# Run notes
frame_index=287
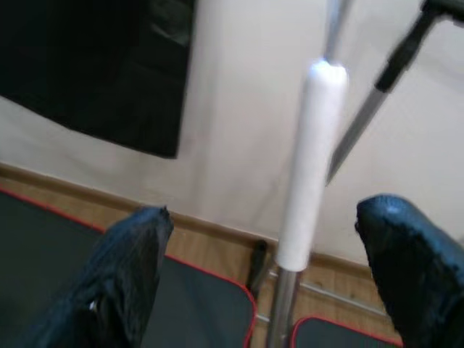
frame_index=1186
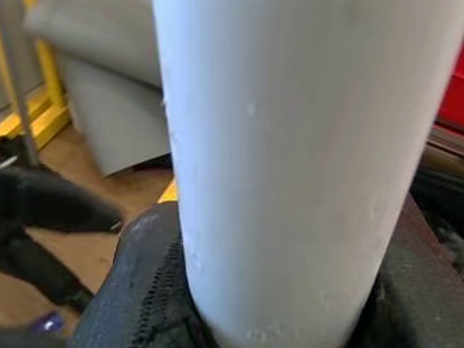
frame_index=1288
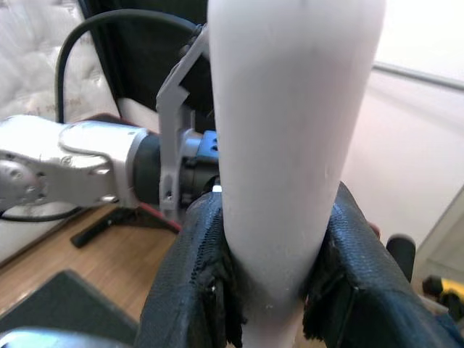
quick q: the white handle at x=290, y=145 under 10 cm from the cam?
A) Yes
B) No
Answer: A
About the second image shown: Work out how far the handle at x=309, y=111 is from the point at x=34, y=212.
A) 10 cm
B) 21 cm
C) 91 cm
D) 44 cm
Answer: B
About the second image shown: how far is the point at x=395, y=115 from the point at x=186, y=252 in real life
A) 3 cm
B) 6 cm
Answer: A
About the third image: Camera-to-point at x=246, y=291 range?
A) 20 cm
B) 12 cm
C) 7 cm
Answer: C
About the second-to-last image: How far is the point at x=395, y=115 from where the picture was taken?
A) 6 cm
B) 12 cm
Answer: A
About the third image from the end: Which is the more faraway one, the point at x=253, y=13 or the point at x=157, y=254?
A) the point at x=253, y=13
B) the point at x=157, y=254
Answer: A
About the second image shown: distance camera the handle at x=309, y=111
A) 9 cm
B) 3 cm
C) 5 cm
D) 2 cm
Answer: C
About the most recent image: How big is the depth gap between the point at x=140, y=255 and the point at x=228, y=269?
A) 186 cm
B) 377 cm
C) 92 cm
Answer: C
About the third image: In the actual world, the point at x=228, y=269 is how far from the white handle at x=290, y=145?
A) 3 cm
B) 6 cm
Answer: A
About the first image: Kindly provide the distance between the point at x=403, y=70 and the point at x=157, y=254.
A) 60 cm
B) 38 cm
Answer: B
